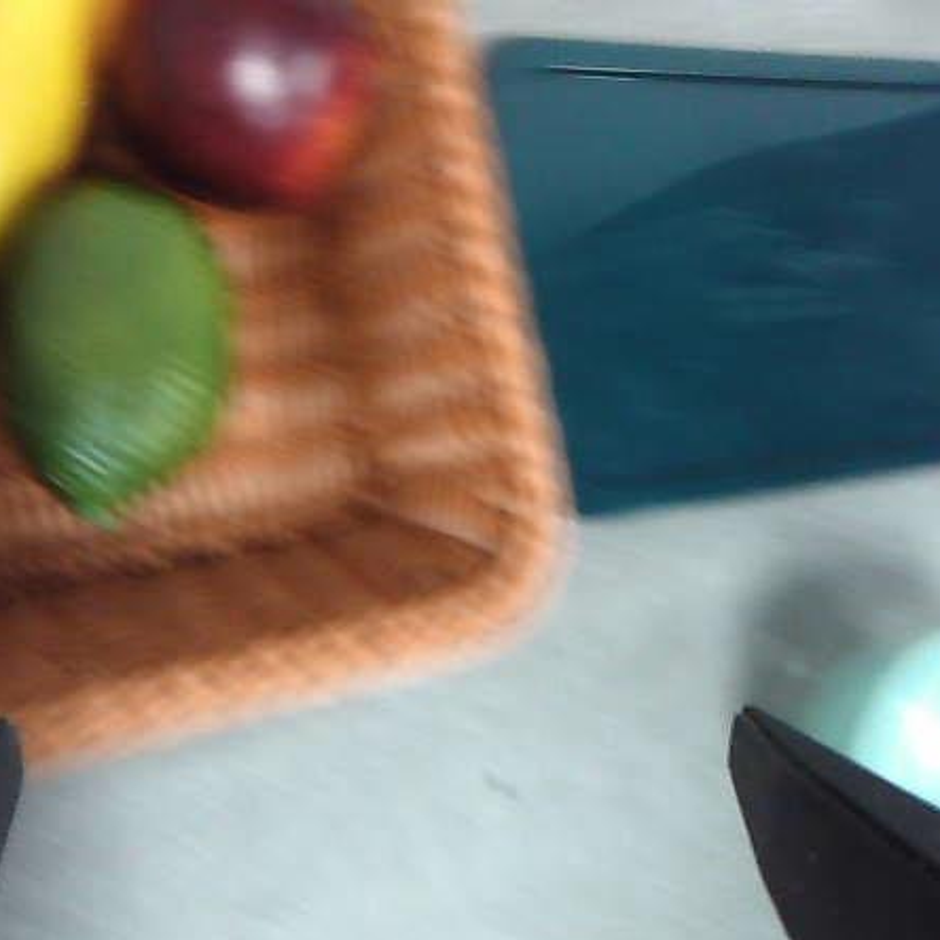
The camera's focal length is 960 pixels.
the avocado length estimate (cm) = 8.2
the dark red fruit depth (cm) = 23.7
estimated width of the avocado (cm) = 5.5
the dark red fruit seen at x=250, y=83 to the wicker basket seen at x=511, y=551 dist (cm) = 13.5
the wicker basket depth value (cm) = 25.6
